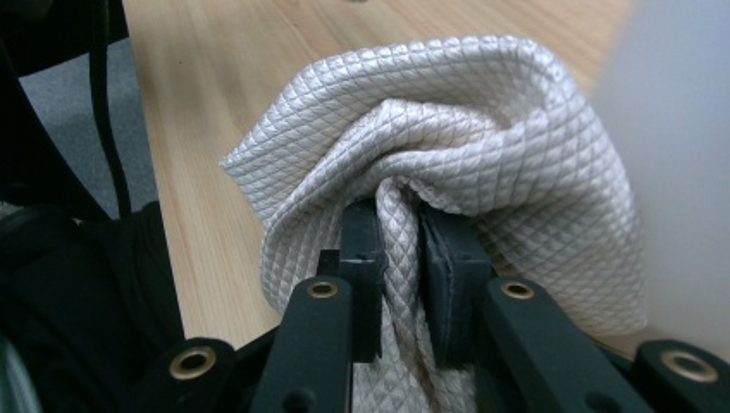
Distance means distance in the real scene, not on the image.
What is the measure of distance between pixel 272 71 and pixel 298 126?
0.180 metres

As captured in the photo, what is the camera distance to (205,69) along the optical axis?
0.257 metres

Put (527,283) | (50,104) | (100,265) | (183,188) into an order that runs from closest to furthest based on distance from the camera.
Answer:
(527,283), (183,188), (100,265), (50,104)

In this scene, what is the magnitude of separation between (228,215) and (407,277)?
13.3 centimetres

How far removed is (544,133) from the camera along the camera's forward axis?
2.84 inches

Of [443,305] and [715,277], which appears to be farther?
[715,277]

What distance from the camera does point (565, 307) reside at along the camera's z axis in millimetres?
89

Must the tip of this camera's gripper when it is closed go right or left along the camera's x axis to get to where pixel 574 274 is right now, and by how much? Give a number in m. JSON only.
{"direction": "right", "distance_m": 0.040}

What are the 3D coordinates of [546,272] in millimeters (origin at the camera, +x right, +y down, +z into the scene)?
(43, 16, 88)

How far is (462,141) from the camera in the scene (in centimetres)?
8.3

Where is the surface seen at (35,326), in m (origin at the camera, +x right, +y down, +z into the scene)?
(-0.173, 0.063, 0.195)

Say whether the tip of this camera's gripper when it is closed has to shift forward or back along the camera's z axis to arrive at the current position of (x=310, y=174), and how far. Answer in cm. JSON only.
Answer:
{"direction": "back", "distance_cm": 2.3}

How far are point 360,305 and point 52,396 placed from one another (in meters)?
0.198

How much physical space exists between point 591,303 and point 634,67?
18.1 cm

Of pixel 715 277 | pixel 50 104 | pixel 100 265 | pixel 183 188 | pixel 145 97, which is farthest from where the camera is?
pixel 50 104

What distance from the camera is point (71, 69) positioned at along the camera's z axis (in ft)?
4.882

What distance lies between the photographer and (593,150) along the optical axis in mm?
74

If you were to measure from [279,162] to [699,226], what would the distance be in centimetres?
17.1

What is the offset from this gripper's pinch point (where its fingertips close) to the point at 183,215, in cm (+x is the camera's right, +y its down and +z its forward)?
(-10.2, -0.1, 8.0)

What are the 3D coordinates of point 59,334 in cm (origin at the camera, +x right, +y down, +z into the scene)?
(-16.0, 6.7, 19.4)

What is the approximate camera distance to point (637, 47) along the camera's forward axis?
0.698 ft

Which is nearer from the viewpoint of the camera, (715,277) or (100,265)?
(715,277)

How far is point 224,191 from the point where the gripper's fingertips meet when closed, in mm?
119

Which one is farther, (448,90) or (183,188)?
(183,188)

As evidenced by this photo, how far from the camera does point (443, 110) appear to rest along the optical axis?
83mm

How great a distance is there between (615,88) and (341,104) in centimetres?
18.4

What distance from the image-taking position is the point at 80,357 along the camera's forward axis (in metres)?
0.191
